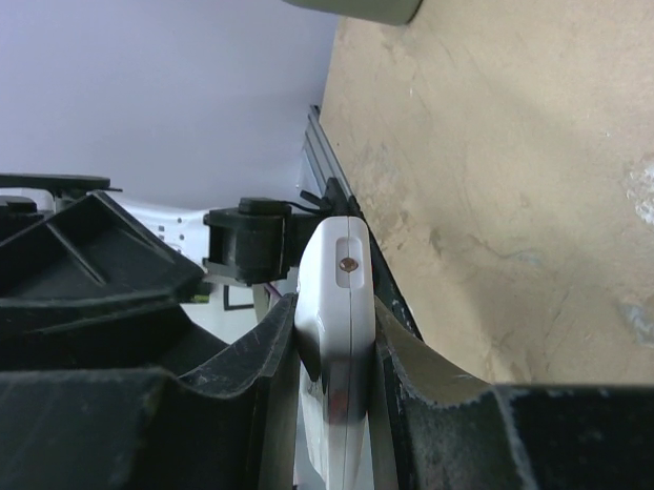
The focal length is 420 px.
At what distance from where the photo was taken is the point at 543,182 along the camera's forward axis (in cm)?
20.7

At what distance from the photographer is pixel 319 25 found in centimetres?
59.1

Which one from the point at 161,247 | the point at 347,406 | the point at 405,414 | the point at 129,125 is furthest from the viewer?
the point at 129,125

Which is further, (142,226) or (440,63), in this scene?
(440,63)

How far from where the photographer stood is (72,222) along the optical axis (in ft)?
0.562

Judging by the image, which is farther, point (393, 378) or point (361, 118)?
point (361, 118)

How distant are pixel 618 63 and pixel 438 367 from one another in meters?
0.166

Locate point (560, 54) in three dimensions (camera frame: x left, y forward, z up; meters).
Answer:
(-0.114, 0.198, 0.093)

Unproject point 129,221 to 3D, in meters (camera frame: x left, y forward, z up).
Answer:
(0.080, 0.168, 0.010)

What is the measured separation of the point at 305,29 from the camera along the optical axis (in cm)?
59.4

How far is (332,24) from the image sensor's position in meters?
0.591

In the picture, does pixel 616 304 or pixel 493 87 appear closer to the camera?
pixel 616 304

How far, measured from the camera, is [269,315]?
0.386ft

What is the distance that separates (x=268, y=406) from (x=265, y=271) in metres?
0.361

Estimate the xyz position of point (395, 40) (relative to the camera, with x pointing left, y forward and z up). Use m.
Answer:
(-0.064, 0.382, 0.189)

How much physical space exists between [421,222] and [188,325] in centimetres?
19.3

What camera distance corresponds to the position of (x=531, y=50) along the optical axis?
0.217 meters

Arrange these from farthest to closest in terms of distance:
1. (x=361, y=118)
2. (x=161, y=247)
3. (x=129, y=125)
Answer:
(x=129, y=125), (x=361, y=118), (x=161, y=247)

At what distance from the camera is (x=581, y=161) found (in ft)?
0.606

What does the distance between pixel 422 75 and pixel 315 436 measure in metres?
0.292

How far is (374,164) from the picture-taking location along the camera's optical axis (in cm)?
42.7

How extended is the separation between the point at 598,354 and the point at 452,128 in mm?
176

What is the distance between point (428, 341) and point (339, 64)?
399 millimetres
